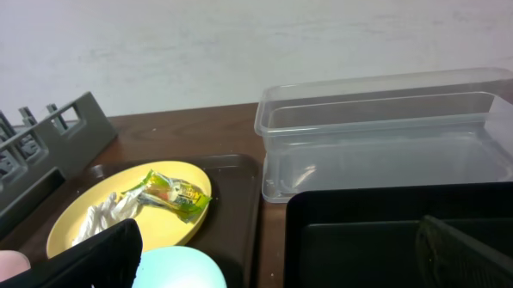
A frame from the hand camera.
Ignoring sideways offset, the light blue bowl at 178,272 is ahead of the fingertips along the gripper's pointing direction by 103 mm.
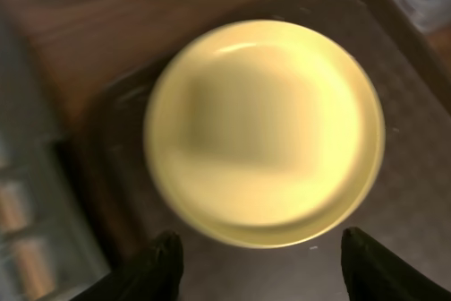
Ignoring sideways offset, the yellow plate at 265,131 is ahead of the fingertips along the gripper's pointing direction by 154 mm.
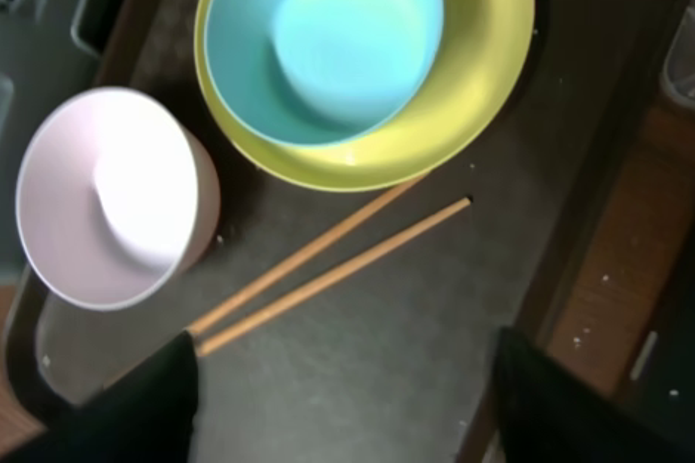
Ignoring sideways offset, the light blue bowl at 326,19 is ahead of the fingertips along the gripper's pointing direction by 218 mm.
